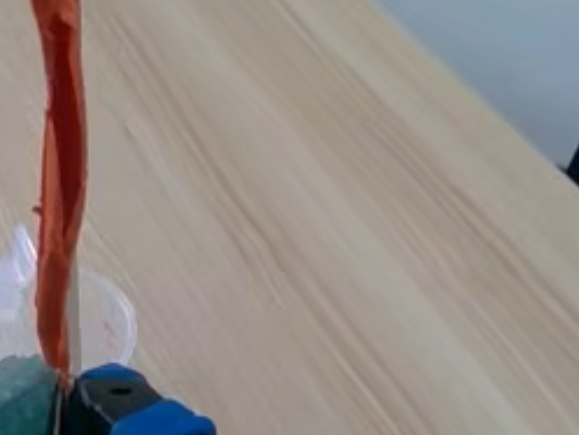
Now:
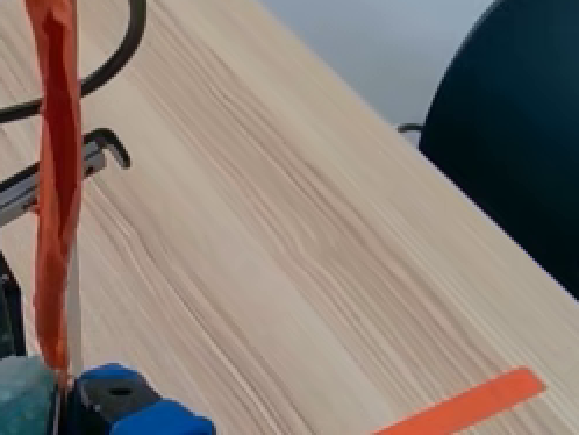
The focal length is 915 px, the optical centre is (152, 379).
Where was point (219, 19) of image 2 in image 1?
[360, 40]
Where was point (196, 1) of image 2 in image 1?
[336, 21]
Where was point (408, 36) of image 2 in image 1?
[542, 85]
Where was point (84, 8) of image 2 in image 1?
[219, 19]
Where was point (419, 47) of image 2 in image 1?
[554, 98]
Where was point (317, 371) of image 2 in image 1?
[464, 403]
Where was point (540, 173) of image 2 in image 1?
out of view
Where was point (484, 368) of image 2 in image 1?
out of view
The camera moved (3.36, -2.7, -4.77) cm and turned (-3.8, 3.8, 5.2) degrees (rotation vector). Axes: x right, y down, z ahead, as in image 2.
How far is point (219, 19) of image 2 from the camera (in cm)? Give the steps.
Match in image 1: (360, 40)
Lens distortion: small
With the camera's turn undone = (360, 40) rotated by (3.8, -3.8, -5.2) degrees = (267, -41)
Disparity in y = -41 - 19 = -60 px
Pixels from centre = -41 - 379 = -420 px
Depth = (focal length · move down - pixels from centre · move ahead) / disparity = (915 · (-2.7) - (-420) · (-4.77)) / (-60) = (-2470.5 - 2003.4) / (-60) = -4473.9 / (-60) = 74.6 cm
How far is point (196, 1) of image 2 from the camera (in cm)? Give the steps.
Match in image 1: (336, 21)
Lens distortion: small
With the camera's turn undone = (336, 21) rotated by (3.8, -3.8, -5.2) degrees = (242, -60)
Disparity in y = -60 - 1 = -61 px
Pixels from centre = -60 - 379 = -439 px
Depth = (focal length · move down - pixels from centre · move ahead) / disparity = (915 · (-2.7) - (-439) · (-4.77)) / (-61) = (-2470.5 - 2094.03) / (-61) = -4564.53 / (-61) = 74.8 cm
